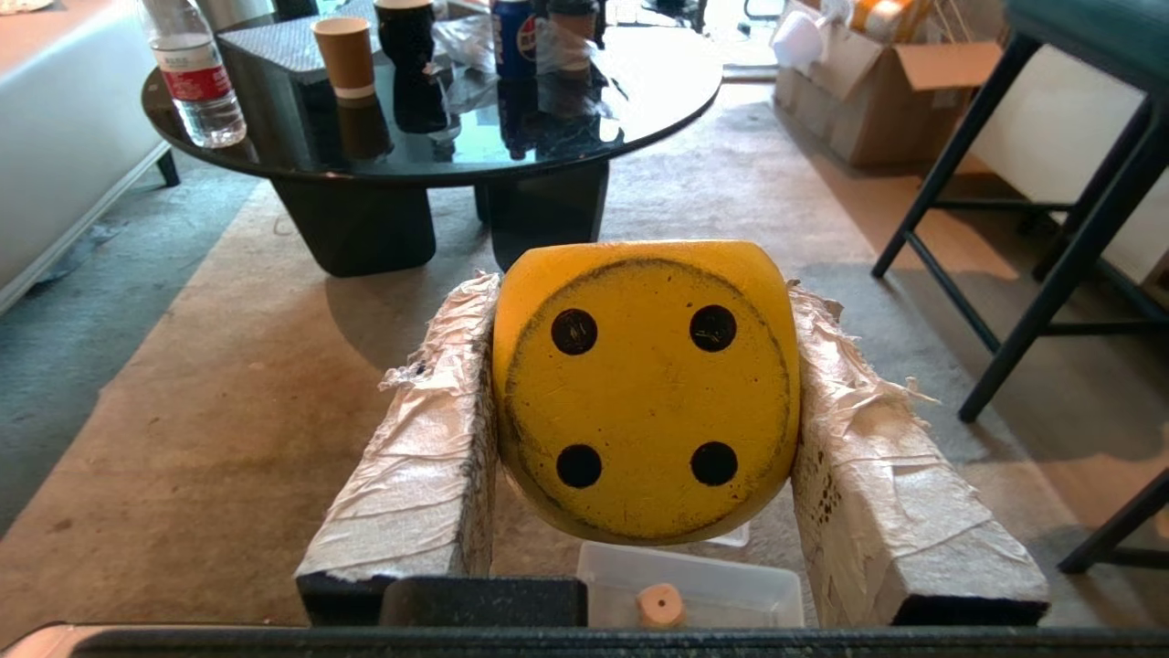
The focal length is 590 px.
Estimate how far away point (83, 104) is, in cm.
112.6
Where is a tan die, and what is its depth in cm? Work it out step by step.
Position in the image: (660, 605)
Edge pixels: (639, 612), (683, 601)
Size in pixels = √((683 − 639)² + (612 − 601)²) = 45 px
Actual size ≈ 5.5 cm
Depth = focal length × actual size / size in pixels = 590 × 5.5 / 45 = 72.1 cm
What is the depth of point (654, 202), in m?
1.512
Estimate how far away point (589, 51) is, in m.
0.947
